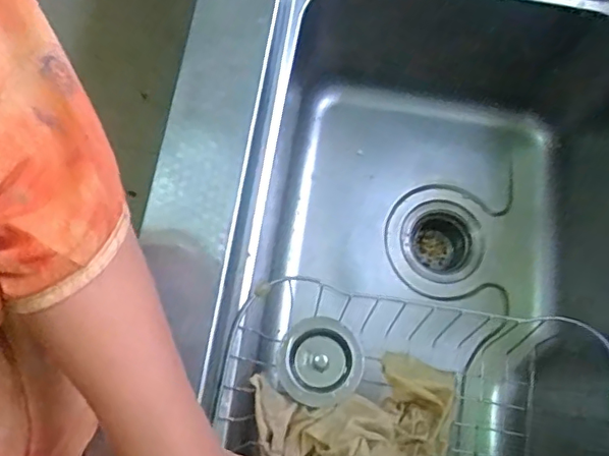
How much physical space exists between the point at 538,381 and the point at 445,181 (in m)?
0.332

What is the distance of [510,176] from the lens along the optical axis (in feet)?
2.611

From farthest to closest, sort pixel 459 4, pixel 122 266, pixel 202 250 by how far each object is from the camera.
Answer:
1. pixel 459 4
2. pixel 202 250
3. pixel 122 266

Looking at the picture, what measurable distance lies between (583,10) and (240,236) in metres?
0.435

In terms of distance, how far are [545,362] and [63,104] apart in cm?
50.3

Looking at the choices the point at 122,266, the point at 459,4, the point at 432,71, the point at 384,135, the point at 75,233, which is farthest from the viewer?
the point at 384,135

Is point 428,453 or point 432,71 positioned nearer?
point 428,453

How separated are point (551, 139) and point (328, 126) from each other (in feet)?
0.993

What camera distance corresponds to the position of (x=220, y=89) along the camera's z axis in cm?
56.0

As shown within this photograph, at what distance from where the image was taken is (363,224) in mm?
771

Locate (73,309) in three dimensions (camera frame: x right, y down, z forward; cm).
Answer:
(-10.7, 3.8, 26.7)

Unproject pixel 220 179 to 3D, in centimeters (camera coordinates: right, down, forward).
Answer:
(-7.8, -4.5, 53.7)

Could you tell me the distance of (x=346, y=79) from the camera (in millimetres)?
797

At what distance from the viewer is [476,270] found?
0.758 m

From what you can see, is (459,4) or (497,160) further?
(497,160)

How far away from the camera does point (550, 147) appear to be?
760 mm

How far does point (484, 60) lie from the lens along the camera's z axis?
0.717m

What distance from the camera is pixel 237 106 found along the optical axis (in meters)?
0.553

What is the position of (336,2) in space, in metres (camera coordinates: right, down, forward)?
(0.038, -0.269, 0.689)

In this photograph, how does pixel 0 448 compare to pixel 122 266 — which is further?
pixel 0 448

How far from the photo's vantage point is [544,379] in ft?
1.872

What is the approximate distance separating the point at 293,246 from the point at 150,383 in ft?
1.533

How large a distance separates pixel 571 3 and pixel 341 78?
0.974 ft
